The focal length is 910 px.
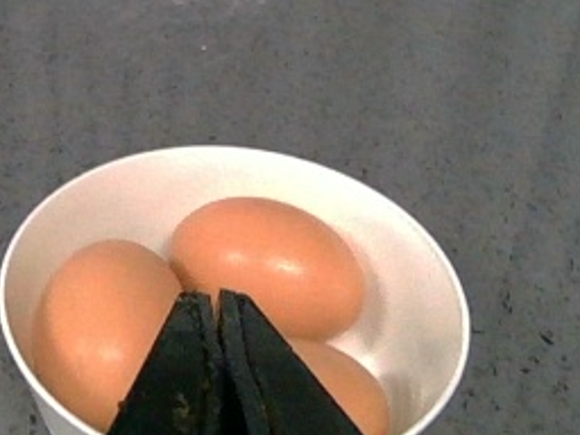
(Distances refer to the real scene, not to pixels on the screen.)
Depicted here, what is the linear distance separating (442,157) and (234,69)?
4.13 inches

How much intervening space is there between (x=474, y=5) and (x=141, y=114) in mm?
216

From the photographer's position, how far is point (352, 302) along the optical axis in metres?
0.261

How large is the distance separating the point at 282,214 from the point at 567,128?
0.191 m

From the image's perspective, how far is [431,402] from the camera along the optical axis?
0.220m

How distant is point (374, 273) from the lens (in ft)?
0.882

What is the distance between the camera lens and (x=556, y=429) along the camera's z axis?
0.276 metres

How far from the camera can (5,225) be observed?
1.024 feet

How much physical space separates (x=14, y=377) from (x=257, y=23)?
25.6cm

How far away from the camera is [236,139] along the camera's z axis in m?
0.374

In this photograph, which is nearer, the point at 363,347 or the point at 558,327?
the point at 363,347

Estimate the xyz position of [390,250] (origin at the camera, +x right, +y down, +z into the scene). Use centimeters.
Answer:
(2.7, 0.9, 26.6)

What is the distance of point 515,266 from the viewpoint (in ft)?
1.089

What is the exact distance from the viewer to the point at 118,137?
365mm

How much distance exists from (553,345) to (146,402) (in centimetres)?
24.1

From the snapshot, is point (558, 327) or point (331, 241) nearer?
point (331, 241)

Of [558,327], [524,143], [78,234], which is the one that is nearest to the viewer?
[78,234]

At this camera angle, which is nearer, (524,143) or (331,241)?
(331,241)

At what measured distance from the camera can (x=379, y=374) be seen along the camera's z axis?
0.266 m

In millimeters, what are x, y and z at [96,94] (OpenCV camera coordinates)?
(-85, -54, 391)

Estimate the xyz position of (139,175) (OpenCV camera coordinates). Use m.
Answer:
(-0.045, -0.013, 0.270)

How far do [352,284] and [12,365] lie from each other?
10.2cm

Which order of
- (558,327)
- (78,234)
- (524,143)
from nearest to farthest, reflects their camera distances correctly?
(78,234) < (558,327) < (524,143)
